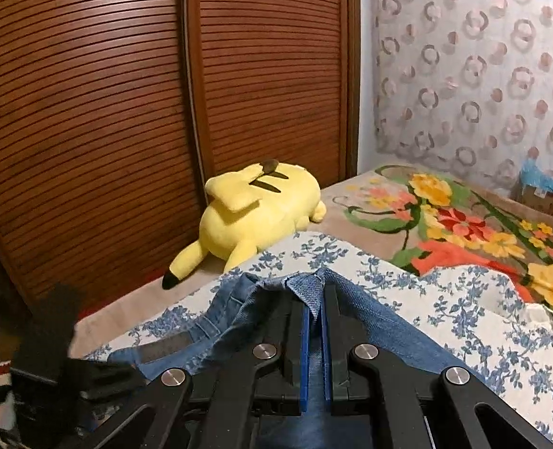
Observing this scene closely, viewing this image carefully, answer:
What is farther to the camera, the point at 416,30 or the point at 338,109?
the point at 416,30

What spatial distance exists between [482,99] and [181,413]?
2082mm

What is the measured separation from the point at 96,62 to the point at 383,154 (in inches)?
82.27

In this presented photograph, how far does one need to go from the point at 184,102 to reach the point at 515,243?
119.6 cm

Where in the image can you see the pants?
(311, 290)

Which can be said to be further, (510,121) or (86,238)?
(510,121)

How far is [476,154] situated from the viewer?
1.62 meters

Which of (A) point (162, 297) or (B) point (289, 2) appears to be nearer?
(A) point (162, 297)

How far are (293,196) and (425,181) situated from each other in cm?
73.3

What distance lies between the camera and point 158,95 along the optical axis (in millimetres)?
722

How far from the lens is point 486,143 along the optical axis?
1536 mm

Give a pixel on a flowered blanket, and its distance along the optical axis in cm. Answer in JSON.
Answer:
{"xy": [507, 237], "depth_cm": 85.9}

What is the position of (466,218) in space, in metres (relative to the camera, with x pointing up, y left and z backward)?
(0.021, -0.727, -0.985)

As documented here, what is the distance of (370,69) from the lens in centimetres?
192.2

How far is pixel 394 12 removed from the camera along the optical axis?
1574 mm

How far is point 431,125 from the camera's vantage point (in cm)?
179.0

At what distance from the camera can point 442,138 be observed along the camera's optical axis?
177.0 centimetres

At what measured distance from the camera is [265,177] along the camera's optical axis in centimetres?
84.4

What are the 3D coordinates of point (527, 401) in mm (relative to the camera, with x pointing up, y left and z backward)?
(-201, -266, -194)

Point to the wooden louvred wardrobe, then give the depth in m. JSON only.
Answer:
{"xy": [124, 84], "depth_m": 0.648}
